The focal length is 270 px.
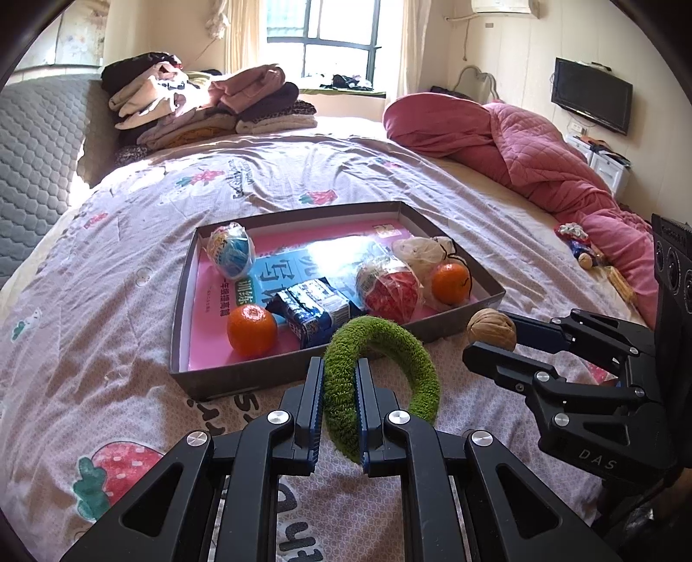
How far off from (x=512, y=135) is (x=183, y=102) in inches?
51.59

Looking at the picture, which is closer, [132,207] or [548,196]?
[132,207]

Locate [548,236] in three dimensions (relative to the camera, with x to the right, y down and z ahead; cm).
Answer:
(44.5, -13.0, 44.0)

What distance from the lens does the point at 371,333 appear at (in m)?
0.13

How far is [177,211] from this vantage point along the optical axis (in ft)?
1.27

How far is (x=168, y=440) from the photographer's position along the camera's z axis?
14.0 centimetres

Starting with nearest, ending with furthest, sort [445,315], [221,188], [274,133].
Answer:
[445,315] < [221,188] < [274,133]

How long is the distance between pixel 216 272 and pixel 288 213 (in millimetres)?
126

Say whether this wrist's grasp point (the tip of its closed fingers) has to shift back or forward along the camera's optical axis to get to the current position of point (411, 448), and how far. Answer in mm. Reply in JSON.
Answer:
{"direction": "back", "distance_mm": 65}

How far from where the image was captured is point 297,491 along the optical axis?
0.425 ft

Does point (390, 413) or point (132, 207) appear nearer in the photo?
point (390, 413)

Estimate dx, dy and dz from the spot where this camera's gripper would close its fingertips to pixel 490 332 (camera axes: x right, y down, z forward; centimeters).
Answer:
(8.2, -1.5, 0.1)

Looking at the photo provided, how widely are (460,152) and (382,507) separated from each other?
93.5 centimetres

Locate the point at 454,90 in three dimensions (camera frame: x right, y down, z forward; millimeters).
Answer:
(1380, -2534, 2337)

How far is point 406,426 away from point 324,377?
0.04m

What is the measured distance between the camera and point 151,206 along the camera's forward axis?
0.40m

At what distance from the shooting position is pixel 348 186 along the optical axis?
49.1 cm

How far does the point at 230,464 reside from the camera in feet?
0.21

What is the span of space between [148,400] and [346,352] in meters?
0.18

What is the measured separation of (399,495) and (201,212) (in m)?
0.45

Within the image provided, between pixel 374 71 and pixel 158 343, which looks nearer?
pixel 158 343

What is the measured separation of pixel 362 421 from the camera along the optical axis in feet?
0.26

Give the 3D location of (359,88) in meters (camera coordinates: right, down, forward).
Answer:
(0.190, -2.308, 2.304)

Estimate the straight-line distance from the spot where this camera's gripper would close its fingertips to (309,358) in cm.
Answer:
5.4

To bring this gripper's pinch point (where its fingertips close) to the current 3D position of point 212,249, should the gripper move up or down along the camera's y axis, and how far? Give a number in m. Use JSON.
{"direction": "up", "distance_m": 0.083}

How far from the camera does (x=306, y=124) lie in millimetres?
1049

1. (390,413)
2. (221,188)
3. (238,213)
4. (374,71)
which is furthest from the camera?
(374,71)
